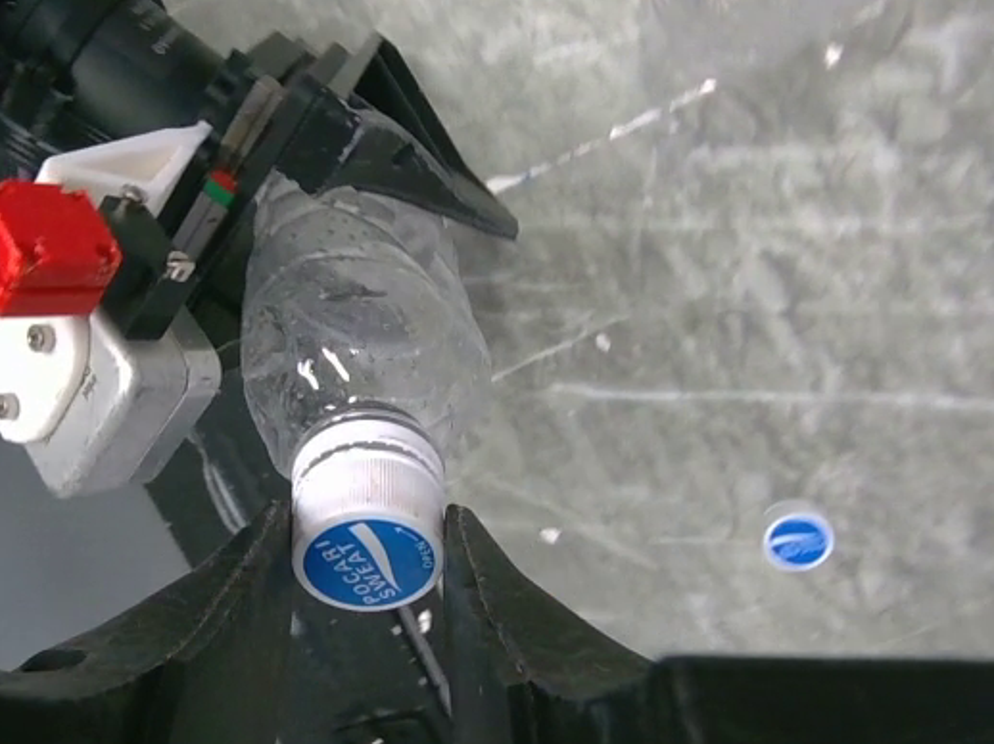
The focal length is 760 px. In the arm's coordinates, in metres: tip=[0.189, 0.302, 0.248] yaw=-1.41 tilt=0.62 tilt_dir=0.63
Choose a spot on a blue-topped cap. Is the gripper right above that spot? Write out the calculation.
Blue-topped cap: pixel (365, 557)
Spot straight below the gripper: (367, 524)
Error right in the picture ≈ 0.004 m
Error up in the picture ≈ -0.001 m
Picture right, in the arm's axes = (cos(yaw), sin(yaw)) = (cos(-1.41), sin(-1.41)) = (0.160, -0.987)
Picture up, in the arm's axes = (-sin(yaw), cos(yaw)) = (0.987, 0.160)
Move = error right × picture right + error up × picture up = 0.004 × (0.160, -0.987) + (-0.001) × (0.987, 0.160) = (0.000, -0.004) m
New position = tip + move = (0.189, 0.302) + (0.000, -0.004) = (0.189, 0.298) m
Length of the move = √(0.000² + (-0.004)²) = 0.004 m
Lined up (within 0.02 m)? 0.004 < 0.02, so yes
